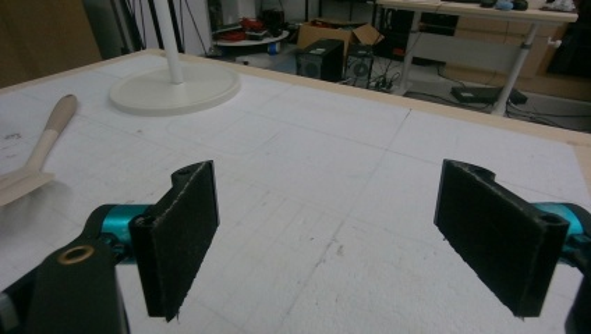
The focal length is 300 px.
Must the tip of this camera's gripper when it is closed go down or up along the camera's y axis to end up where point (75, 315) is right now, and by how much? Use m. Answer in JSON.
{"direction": "down", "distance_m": 0.016}

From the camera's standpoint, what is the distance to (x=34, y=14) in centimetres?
150.7

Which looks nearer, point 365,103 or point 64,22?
point 365,103

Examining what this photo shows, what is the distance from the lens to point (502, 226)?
72 millimetres

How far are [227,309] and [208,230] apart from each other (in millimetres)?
133

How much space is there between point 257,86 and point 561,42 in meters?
2.33

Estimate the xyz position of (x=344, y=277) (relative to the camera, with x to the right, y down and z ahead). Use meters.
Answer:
(0.036, 0.081, 0.219)

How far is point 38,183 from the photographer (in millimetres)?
281

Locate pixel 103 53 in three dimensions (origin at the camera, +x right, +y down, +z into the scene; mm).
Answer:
(-1255, -742, 1971)

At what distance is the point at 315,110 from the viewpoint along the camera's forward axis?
445mm

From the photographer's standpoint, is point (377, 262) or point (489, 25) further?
point (489, 25)

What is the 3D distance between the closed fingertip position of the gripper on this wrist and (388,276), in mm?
143

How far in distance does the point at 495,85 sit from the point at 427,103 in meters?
2.24

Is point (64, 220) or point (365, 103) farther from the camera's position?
point (365, 103)

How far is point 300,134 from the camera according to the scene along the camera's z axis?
39.0 centimetres

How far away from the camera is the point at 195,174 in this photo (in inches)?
3.41

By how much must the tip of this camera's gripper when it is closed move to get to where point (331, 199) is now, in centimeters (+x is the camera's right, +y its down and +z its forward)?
(2.5, 2.5, 17.5)

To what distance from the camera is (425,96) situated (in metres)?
2.13

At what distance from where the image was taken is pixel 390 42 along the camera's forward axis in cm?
281.3

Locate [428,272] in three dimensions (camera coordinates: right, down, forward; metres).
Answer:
(0.099, 0.078, 0.223)

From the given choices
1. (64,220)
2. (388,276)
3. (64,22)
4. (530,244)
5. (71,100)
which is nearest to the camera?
(530,244)

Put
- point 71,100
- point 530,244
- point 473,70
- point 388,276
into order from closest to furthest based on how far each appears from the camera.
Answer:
point 530,244, point 388,276, point 71,100, point 473,70

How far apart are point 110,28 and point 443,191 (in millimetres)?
2449

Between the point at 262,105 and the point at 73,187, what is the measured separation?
261mm

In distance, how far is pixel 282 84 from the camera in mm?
531

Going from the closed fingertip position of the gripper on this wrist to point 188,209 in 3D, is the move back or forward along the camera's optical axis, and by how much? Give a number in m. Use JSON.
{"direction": "back", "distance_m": 0.032}

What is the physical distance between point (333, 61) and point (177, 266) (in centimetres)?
195.5
